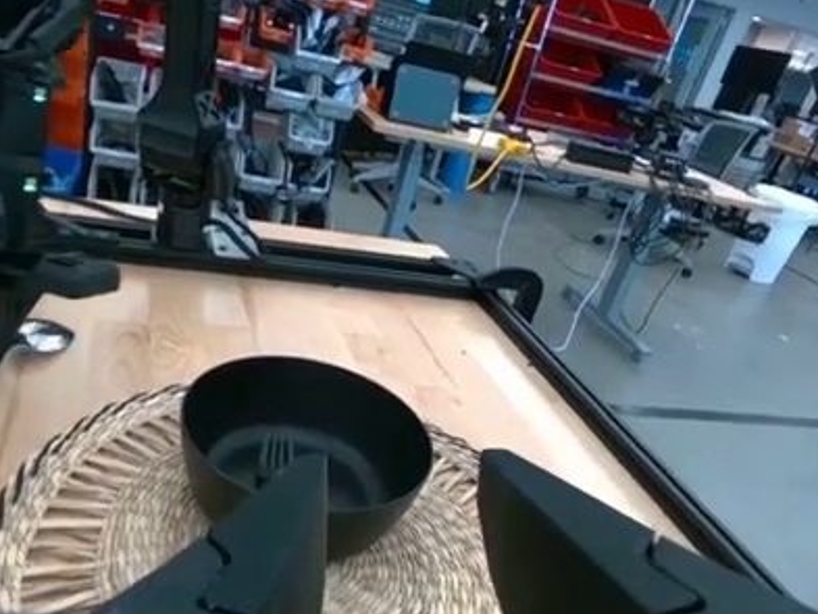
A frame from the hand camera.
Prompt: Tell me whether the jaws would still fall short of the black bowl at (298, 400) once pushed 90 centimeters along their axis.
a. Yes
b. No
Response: b

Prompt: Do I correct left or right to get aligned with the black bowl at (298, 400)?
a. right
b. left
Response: b

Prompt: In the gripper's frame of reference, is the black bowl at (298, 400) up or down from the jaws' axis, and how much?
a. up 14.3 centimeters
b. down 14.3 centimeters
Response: b

